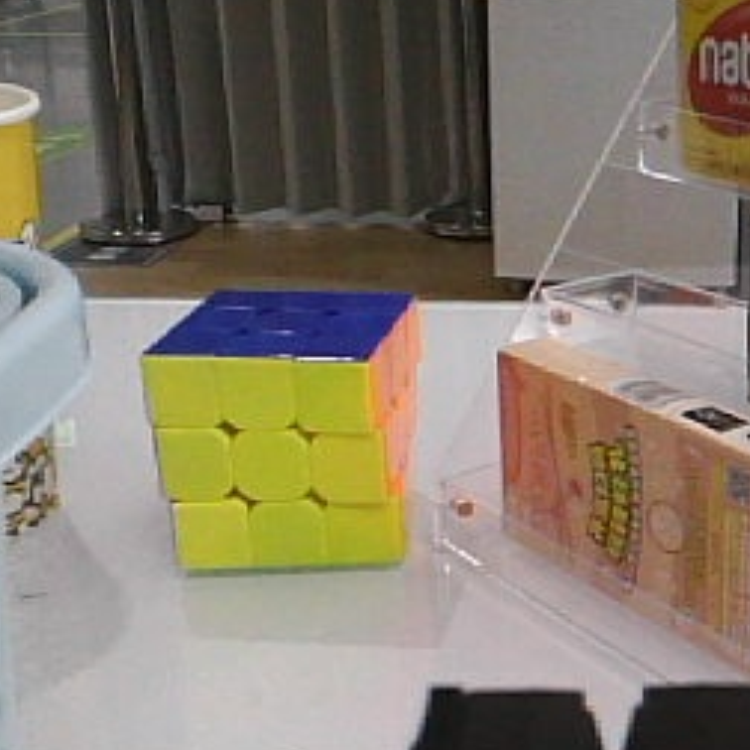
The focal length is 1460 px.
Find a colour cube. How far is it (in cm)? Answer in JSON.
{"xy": [281, 391], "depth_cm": 55.6}
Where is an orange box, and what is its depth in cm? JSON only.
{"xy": [677, 501], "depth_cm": 50.9}
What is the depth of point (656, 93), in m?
0.60
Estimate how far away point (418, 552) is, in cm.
60.5
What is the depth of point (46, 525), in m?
0.63
